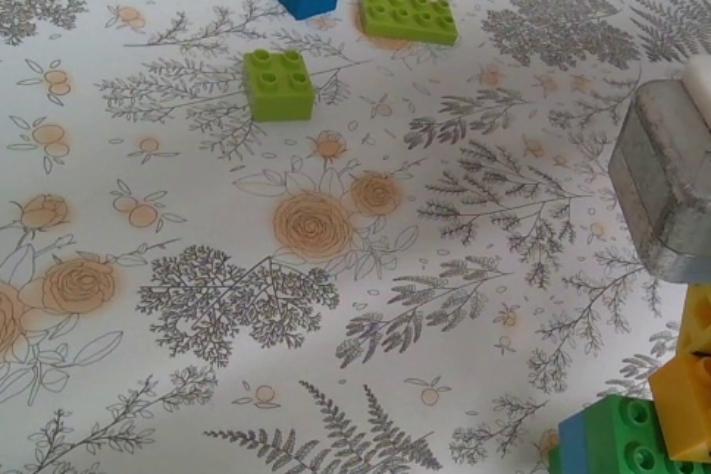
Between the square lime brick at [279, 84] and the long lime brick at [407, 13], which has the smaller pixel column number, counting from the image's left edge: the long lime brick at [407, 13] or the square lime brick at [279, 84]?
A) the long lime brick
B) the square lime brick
B

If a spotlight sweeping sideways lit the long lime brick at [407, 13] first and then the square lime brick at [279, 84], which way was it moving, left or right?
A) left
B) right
A

